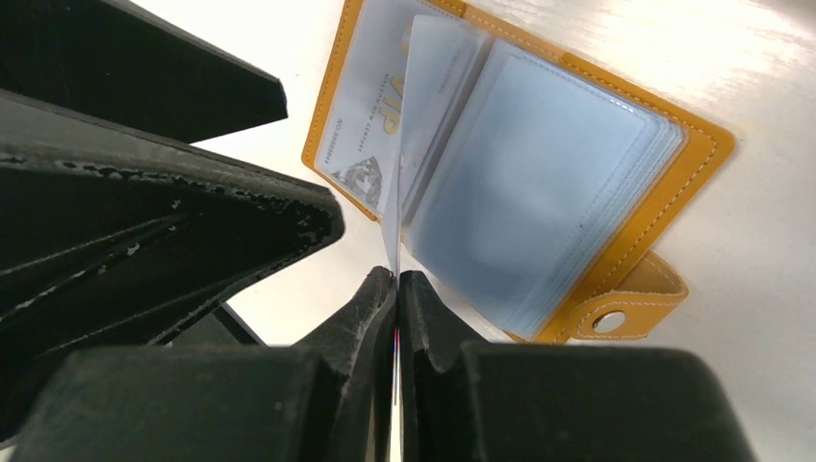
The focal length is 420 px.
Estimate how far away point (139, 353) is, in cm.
3.4
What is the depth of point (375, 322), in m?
0.095
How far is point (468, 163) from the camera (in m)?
0.164
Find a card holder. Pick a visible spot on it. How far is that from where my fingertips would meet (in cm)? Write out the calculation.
Where the fingertips would meet: pixel (397, 280), depth ≈ 14.9 cm
Card holder: pixel (542, 164), depth ≈ 14.7 cm
Forward = object depth - fingertip depth = 14.7 - 14.9 = -0.2 cm
Right of the fingertips ≈ 5.1 cm
Down from the fingertips ≈ -4.1 cm
Distance = √(forward² + right² + down²) = √((-0.2)² + 5.1² + (-4.1)²) = 6.5 cm
